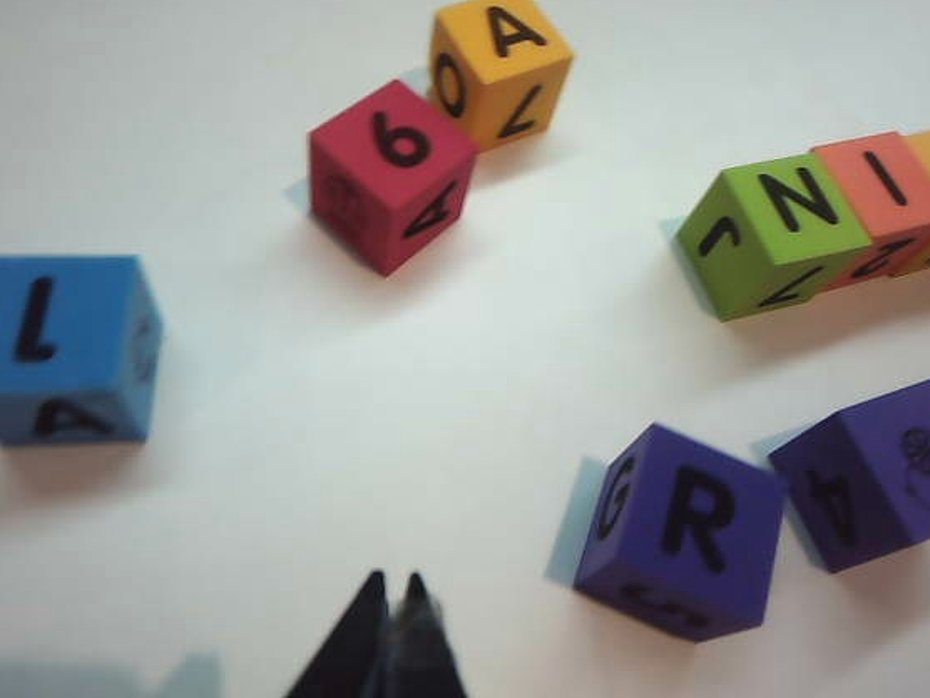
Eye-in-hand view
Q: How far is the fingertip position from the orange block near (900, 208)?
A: roughly 32.5cm
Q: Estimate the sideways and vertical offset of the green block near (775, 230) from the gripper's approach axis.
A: right 13.6cm, then down 5.1cm
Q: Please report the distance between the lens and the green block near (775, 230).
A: roughly 32.0cm
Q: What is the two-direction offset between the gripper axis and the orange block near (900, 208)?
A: right 19.9cm, then down 5.0cm
